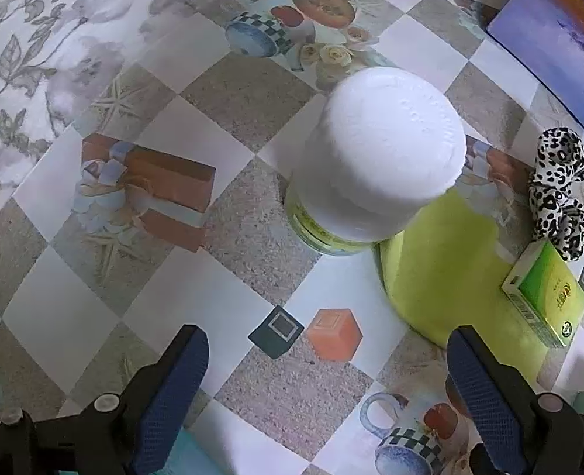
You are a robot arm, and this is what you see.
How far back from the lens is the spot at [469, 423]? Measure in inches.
7.4 in
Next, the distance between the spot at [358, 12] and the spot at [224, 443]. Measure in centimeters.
31.5 cm
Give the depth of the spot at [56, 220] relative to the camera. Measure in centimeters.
18.7 cm
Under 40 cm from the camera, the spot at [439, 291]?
yes
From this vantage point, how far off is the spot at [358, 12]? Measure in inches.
9.6 in
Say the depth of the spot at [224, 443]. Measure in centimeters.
17.4 cm
